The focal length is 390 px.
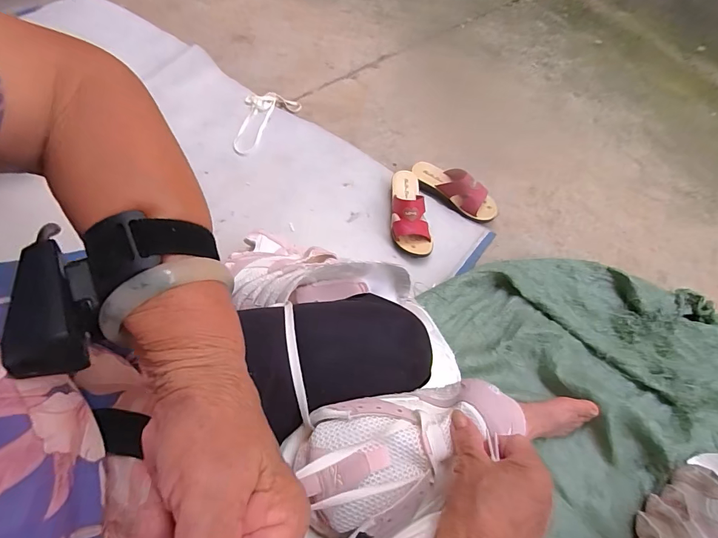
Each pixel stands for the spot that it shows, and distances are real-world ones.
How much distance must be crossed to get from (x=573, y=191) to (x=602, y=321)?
363 millimetres

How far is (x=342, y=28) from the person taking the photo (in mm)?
1278

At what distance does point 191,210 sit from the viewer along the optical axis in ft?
0.699

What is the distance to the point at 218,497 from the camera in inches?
5.16

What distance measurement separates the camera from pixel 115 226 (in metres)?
0.190

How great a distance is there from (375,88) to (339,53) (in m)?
0.202

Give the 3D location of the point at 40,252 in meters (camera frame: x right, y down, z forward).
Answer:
(-0.174, -0.009, 0.211)

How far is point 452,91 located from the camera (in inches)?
45.81

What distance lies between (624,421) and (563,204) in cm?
52.2

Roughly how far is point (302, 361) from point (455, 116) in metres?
0.977

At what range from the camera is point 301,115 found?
3.571 feet

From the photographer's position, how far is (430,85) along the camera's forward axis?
1.183 metres

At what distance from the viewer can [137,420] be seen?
0.270m

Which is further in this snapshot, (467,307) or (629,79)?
(629,79)

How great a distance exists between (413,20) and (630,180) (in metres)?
0.877

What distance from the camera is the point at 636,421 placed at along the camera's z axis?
2.223 ft

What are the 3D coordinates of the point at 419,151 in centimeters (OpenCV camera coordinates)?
(16.1, -31.4, 102.9)

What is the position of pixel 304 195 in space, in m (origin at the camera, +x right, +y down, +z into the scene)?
(-0.131, -0.176, 0.931)

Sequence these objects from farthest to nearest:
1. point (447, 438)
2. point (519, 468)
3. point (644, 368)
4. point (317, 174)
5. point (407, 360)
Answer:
point (317, 174) → point (644, 368) → point (407, 360) → point (447, 438) → point (519, 468)

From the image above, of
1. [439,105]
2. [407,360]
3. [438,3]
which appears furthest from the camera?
[438,3]

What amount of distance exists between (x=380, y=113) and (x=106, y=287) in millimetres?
1023

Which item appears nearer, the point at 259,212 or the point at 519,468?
the point at 519,468

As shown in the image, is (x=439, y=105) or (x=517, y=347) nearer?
(x=517, y=347)
